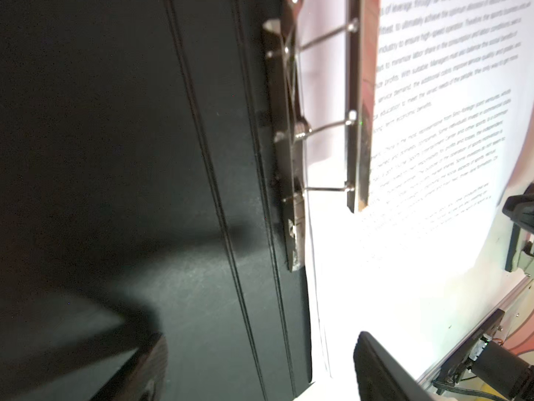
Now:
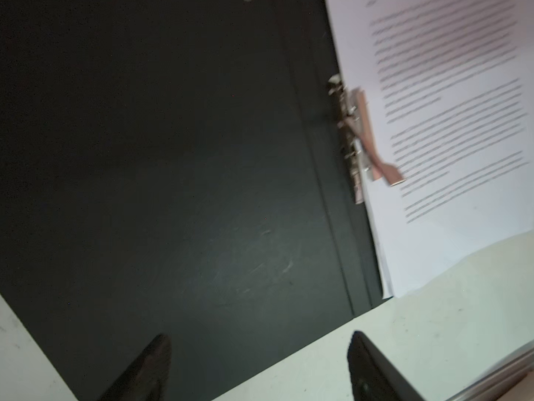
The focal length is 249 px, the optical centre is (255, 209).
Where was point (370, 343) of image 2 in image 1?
on the gripper
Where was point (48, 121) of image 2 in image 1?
out of view
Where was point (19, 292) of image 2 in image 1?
out of view
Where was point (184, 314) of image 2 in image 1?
out of view
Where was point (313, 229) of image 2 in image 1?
[214, 322]
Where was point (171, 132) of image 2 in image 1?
out of view
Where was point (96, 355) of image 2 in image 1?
out of view
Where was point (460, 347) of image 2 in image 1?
hidden
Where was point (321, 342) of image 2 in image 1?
out of view
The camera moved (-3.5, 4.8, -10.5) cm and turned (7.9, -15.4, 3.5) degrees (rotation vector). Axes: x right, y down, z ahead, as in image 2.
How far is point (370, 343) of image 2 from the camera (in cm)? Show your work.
In image 1: it moves with the camera, so can't triangulate
Estimated depth ≈ 8.6 cm
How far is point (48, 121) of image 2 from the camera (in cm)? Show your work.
In image 1: out of view, so can't triangulate
Estimated depth ≈ 15.0 cm
